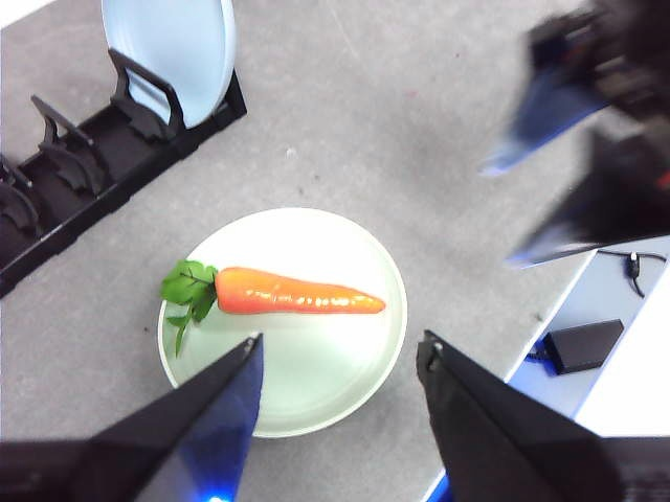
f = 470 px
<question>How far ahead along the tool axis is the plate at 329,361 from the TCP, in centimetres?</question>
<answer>22 centimeters from the fingertips.</answer>
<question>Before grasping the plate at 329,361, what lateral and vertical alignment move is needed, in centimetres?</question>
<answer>Move the gripper 1 centimeter to the left and 15 centimeters down.</answer>
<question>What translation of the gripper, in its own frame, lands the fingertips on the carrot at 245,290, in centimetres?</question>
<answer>The TCP reaches the carrot at 245,290 after a tool-frame translation of 8 centimeters to the left, 10 centimeters down and 24 centimeters forward.</answer>
